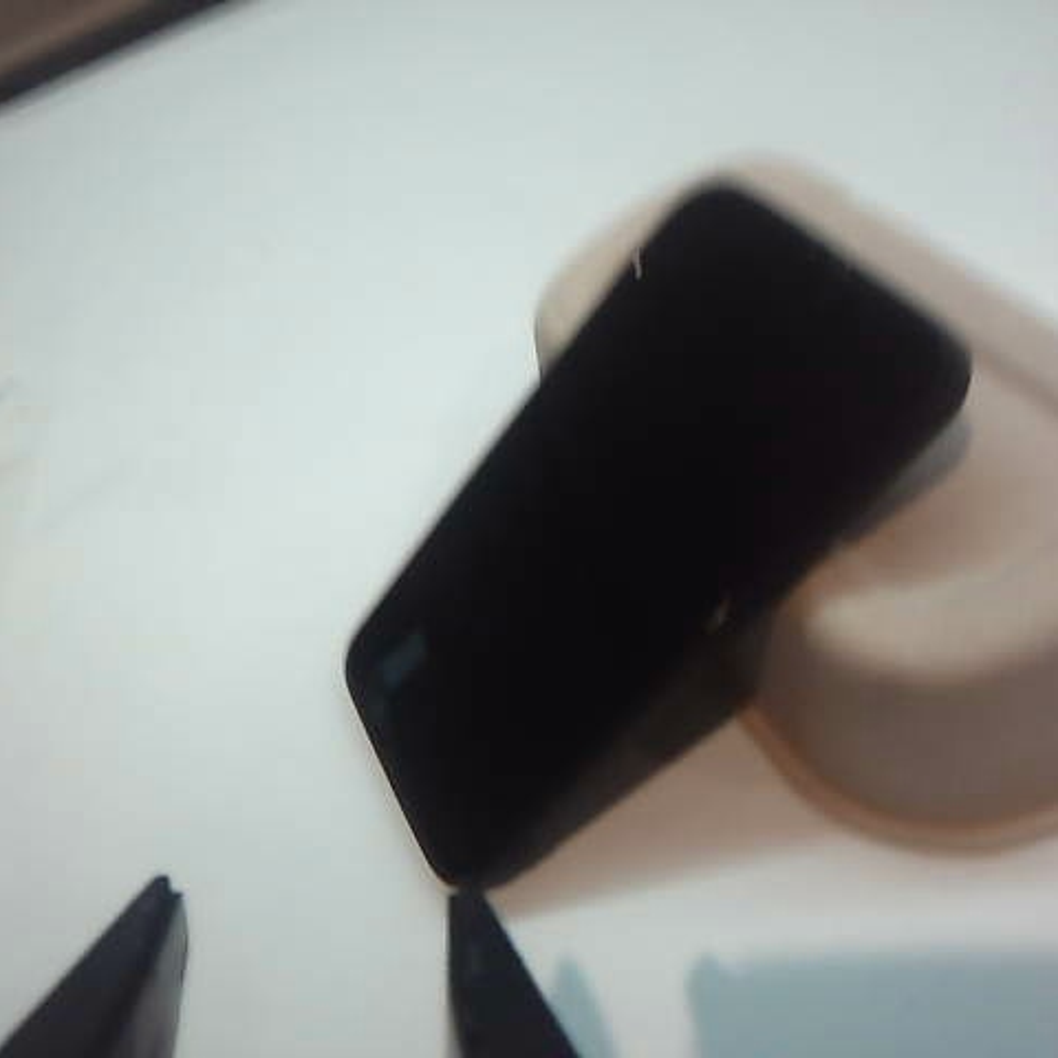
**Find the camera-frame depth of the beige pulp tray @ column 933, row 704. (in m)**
0.180 meters

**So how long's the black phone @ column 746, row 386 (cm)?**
16.0 centimeters

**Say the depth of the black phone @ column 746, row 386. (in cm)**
19.3 centimeters

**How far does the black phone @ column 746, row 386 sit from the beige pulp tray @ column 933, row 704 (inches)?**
2.6 inches

